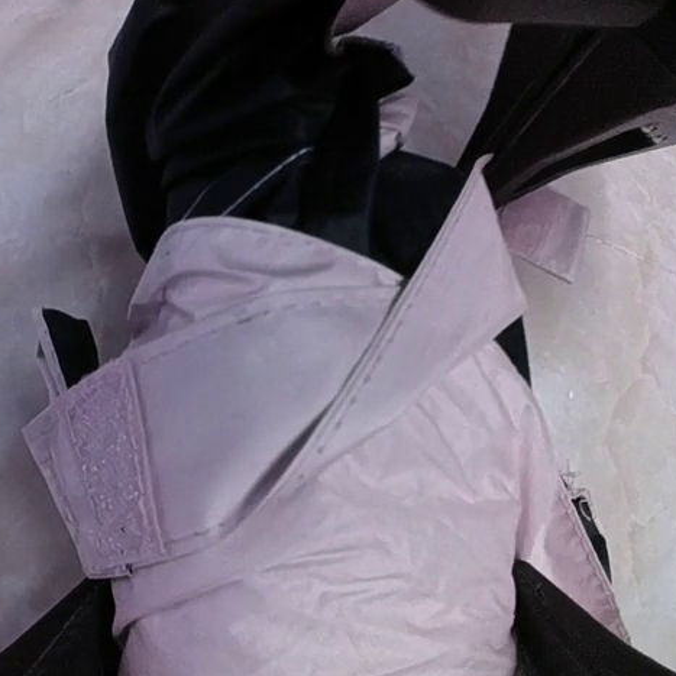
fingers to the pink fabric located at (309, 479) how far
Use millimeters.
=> Approximately 44 mm.
